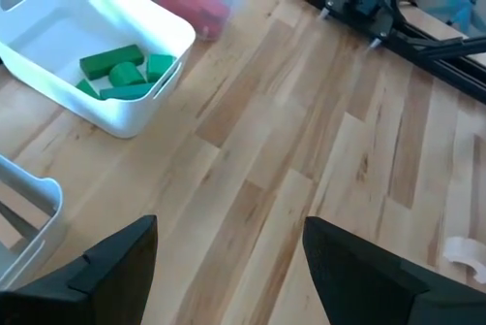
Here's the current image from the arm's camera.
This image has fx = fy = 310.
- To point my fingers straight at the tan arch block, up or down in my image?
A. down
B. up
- A.
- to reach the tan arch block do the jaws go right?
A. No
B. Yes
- B.
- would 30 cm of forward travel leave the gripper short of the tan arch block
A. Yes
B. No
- B.
